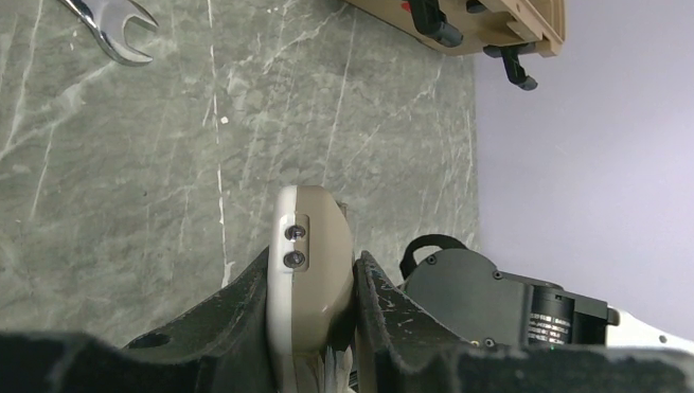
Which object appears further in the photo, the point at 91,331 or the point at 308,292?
the point at 91,331

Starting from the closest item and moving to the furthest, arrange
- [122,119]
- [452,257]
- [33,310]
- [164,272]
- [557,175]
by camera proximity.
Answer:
[452,257]
[33,310]
[122,119]
[164,272]
[557,175]

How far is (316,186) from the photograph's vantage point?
0.123 meters

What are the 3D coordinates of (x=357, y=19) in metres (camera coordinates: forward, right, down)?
(0.549, 0.012, -0.211)

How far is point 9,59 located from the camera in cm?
26.0

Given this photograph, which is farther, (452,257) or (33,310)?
(33,310)

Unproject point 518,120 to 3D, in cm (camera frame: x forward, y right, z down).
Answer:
(84.3, 31.5, -14.0)

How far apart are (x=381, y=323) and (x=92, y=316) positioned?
0.278 m

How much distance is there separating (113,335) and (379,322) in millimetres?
284

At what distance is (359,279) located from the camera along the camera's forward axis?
0.379 feet

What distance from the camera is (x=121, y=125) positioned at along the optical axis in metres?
0.314

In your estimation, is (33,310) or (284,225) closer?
(284,225)

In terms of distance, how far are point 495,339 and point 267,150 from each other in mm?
269

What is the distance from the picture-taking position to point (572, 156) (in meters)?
0.795

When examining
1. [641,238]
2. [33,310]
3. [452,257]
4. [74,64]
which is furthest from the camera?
[641,238]

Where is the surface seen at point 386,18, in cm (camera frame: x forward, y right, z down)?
(57.0, 4.8, -22.1)

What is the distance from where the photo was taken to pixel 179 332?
80mm

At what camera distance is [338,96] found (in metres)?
0.515

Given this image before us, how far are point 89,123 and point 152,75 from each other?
0.198ft

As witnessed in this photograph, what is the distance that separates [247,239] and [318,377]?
30.5 centimetres

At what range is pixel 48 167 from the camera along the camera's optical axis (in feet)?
0.906

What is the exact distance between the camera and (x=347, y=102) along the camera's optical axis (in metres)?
0.528

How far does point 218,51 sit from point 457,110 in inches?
19.80
